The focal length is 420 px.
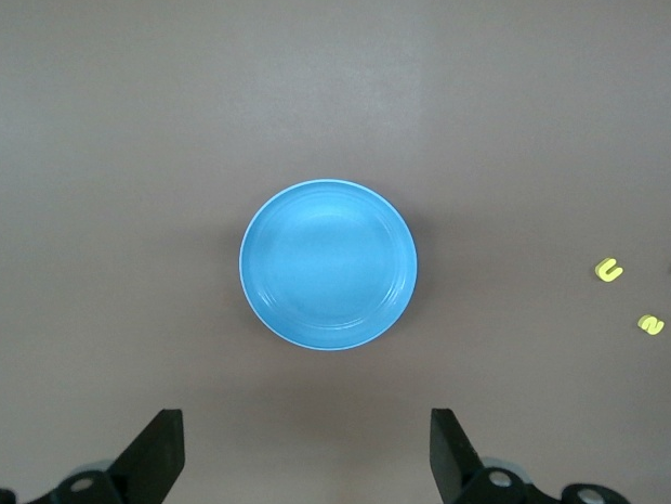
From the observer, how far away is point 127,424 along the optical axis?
0.544 metres

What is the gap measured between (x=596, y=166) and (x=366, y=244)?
27.1 cm

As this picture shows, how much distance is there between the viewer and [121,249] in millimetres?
493

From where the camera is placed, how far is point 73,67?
448 mm

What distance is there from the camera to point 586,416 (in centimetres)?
53.7

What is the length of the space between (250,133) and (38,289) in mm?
324

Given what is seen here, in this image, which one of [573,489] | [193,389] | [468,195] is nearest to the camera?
[573,489]

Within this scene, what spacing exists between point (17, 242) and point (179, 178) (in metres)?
0.213

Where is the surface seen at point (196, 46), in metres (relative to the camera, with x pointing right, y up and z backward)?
(-0.147, 0.217, -0.443)

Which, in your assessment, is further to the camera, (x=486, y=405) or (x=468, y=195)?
(x=486, y=405)

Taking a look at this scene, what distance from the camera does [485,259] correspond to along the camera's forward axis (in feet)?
1.613

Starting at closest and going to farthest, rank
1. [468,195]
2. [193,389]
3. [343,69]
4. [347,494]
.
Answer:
[343,69], [468,195], [193,389], [347,494]

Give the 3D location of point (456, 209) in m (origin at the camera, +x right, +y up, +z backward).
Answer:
(0.138, 0.048, -0.479)

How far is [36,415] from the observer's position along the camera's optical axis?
0.543 metres

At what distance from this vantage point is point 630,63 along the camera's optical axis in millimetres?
442

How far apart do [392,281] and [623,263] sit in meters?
0.275

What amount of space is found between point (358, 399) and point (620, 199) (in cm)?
38.9

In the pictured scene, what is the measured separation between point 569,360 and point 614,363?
0.057m

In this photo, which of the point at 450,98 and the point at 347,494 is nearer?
the point at 450,98

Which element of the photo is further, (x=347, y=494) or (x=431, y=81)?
(x=347, y=494)

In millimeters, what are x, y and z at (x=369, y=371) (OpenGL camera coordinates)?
(43, -150, -524)

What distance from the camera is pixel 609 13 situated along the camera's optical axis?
432 millimetres

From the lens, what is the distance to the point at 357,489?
0.564 metres
